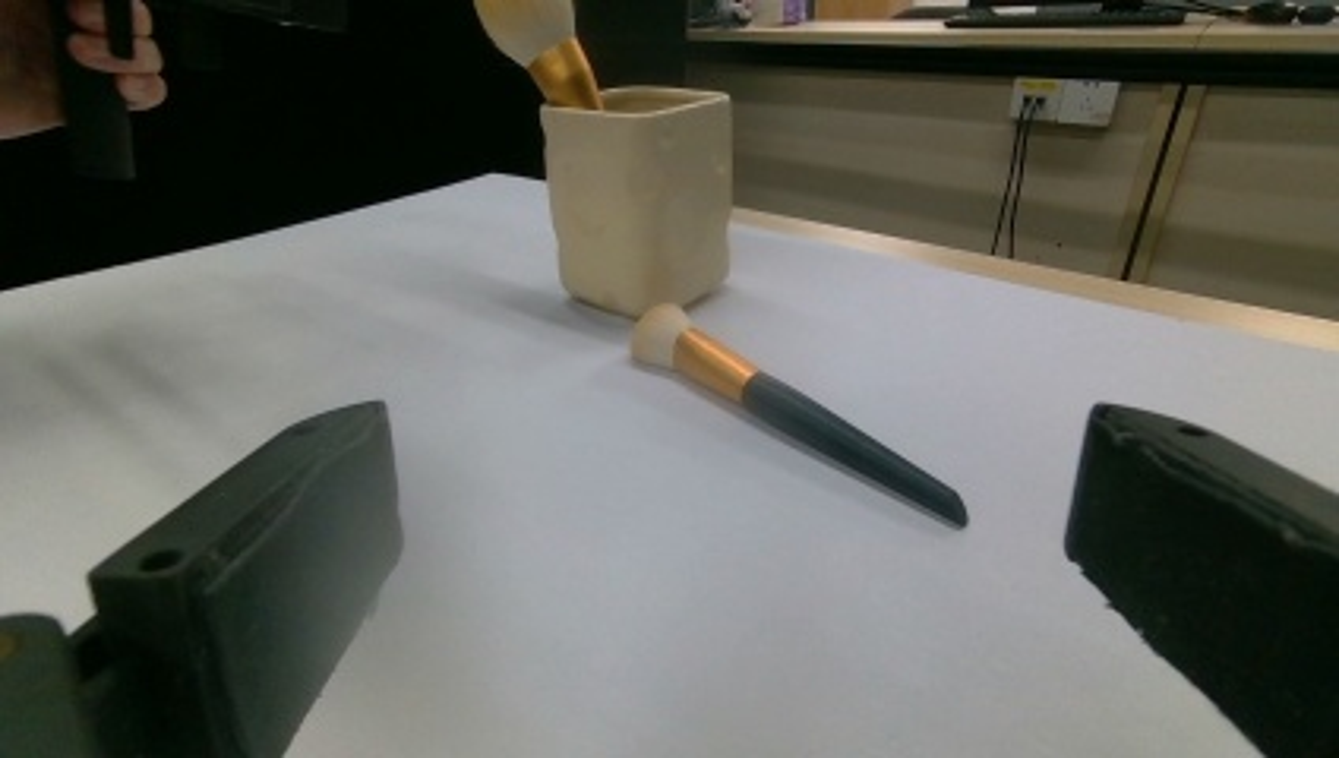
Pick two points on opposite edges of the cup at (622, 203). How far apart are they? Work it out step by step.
Real size ≈ 9.7 cm
Edge pixels: (551, 203), (731, 203)
Size in the image = 731 − 551 = 180 px
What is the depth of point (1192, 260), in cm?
124.1
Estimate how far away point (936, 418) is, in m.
0.281
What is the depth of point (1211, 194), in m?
1.183
